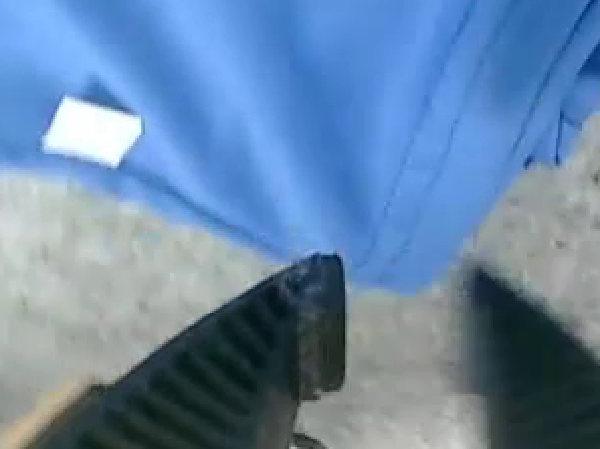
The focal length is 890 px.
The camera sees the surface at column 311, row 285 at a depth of 0.127 m.
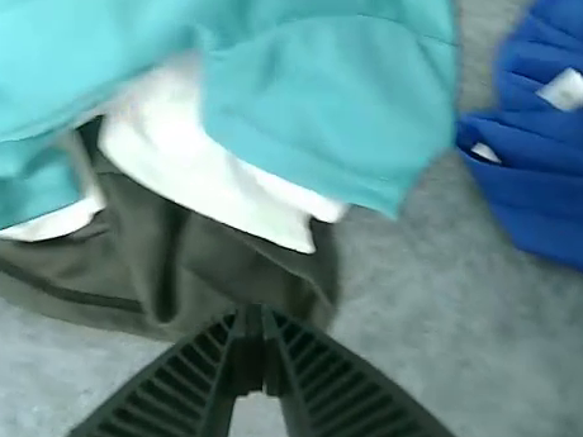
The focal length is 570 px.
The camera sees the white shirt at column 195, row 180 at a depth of 0.250 m.
